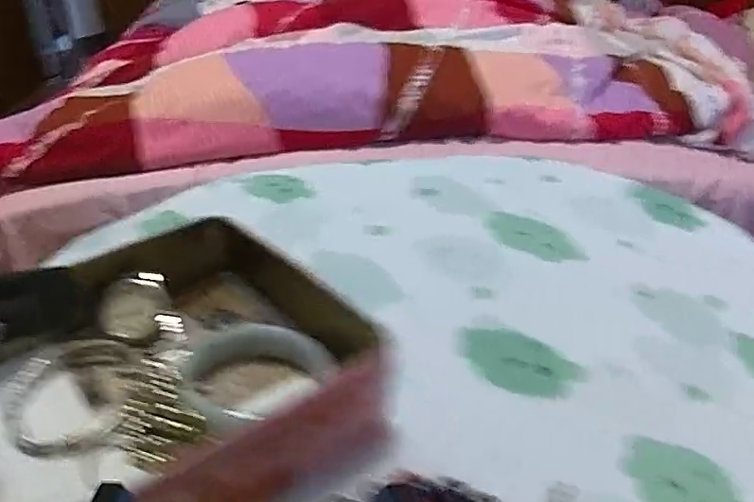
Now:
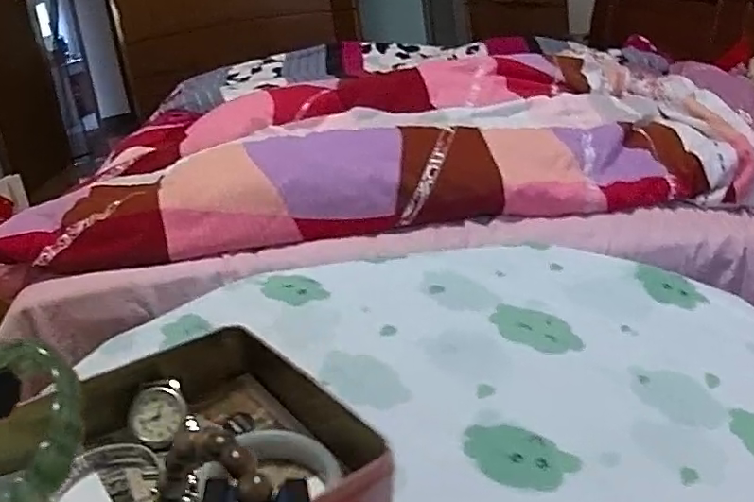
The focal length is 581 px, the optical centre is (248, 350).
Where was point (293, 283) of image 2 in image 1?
[277, 181]
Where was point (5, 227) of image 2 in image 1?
out of view
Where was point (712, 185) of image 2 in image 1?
[703, 126]
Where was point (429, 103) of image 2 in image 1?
[415, 22]
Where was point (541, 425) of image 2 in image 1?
[542, 332]
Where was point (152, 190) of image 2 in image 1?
[128, 100]
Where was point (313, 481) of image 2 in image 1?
[303, 380]
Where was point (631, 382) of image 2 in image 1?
[633, 297]
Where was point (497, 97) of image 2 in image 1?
[485, 21]
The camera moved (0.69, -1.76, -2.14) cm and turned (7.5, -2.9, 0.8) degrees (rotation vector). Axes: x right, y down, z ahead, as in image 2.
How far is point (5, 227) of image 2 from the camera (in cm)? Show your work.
In image 1: out of view, so can't triangulate
Estimated depth ≈ 99.9 cm
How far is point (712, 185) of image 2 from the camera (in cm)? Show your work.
In image 1: (703, 126)
Lens distortion: too large to triangulate
Estimated depth ≈ 81.1 cm
